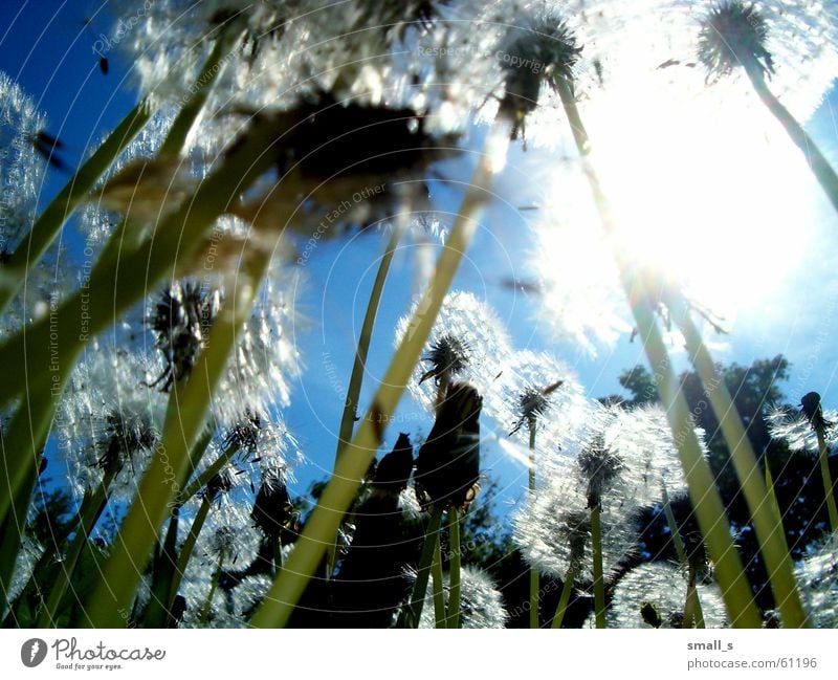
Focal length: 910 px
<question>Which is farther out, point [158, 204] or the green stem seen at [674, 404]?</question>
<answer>The green stem seen at [674, 404].</answer>
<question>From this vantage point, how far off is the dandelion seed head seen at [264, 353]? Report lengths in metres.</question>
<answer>0.221 metres.</answer>
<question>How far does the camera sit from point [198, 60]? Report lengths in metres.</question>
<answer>0.222 metres.</answer>
